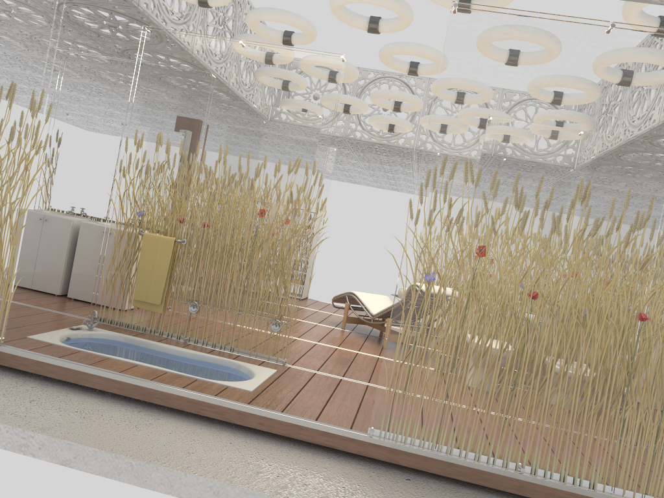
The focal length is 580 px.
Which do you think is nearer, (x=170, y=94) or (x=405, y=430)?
(x=405, y=430)

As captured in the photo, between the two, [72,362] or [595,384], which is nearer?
[595,384]

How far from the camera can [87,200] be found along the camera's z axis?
6370 millimetres

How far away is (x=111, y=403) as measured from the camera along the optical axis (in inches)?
142

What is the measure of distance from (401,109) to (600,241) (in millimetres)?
5056

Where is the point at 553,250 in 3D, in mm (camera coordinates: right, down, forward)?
(1253, 9, 3255)

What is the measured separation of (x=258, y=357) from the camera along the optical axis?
4.79 metres

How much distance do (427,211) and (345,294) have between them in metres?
4.10

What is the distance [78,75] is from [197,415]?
4.51m

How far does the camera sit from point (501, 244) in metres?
3.30

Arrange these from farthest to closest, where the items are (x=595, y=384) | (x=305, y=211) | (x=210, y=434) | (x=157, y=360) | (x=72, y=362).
(x=305, y=211) > (x=157, y=360) > (x=72, y=362) > (x=210, y=434) > (x=595, y=384)

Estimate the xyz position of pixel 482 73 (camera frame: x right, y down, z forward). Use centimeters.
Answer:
(87, -101, 332)

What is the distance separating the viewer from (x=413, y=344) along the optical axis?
11.0 feet

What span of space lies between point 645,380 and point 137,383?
3.00m

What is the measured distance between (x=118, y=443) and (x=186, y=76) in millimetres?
3121

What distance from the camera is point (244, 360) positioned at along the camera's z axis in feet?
15.4

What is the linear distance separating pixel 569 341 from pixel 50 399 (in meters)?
3.08

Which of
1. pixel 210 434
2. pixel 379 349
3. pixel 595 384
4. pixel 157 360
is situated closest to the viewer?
pixel 595 384

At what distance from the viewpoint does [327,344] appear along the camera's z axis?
6.06 m

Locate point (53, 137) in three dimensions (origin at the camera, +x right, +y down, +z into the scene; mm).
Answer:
(-3128, -1256, 6458)

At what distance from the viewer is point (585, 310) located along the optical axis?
10.6 feet

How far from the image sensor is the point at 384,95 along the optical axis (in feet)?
24.1

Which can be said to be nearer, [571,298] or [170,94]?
[571,298]
